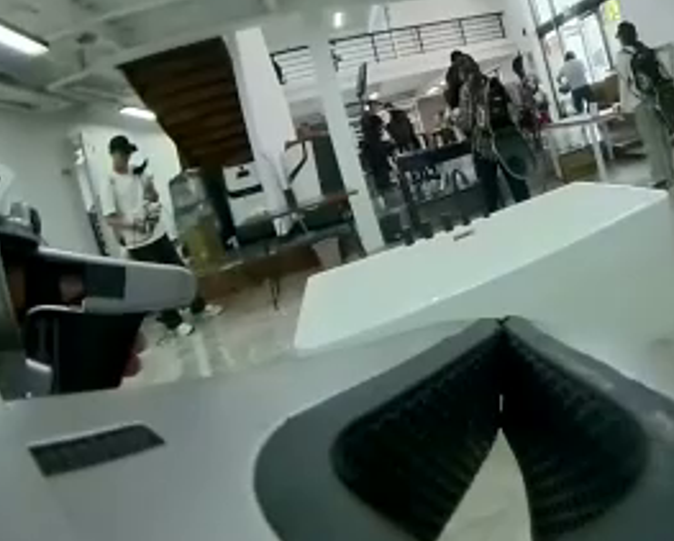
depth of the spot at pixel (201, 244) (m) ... 5.06
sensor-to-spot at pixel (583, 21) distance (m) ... 3.57
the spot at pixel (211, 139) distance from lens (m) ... 4.94
